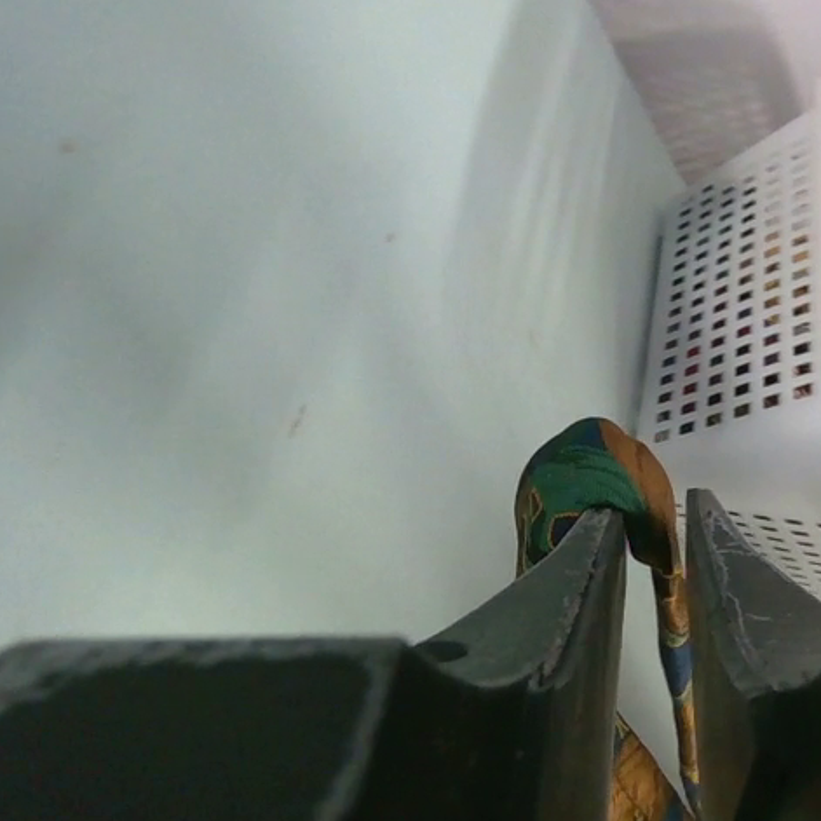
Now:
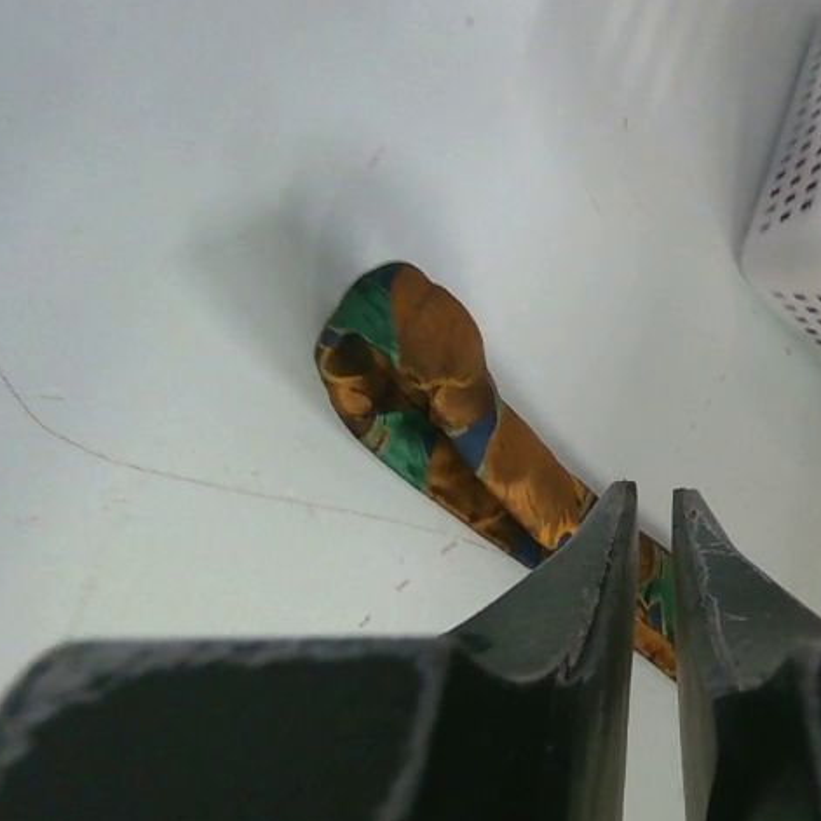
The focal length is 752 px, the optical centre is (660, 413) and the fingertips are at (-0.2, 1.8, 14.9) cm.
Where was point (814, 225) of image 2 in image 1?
[734, 442]
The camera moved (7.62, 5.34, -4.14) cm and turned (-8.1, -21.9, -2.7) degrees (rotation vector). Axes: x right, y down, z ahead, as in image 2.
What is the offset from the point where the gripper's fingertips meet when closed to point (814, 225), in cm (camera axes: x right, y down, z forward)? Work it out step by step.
Match in image 1: (734, 442)
Lens distortion: small
With the camera's turn undone = (734, 442) rotated by (8.1, 21.9, 2.7) degrees = (1054, 342)
Parallax in x = 1054 - 814 = 240 px
Pixels from centre = 1054 - 660 = 394 px
Depth = (focal length * move right - pixels from centre * move ahead) / parallax = (752 * 7.62 - 394 * (-4.14)) / 240 = (5730.24 - (-1631.16)) / 240 = 7361.4 / 240 = 30.7 cm
Right of the camera = (x - centre x) * depth / focal length = (814 - 660) * 30.7 / 752 = 6.3 cm
Down from the camera = (y - centre y) * depth / focal length = (225 - 413) * 30.7 / 752 = -7.7 cm
From the fingertips = (right, down, depth) - fingertips = (6.3, -7.7, 30.7) - (-0.2, 1.8, 14.9) = (6.5, -9.5, 15.8) cm
Between the fingers? no
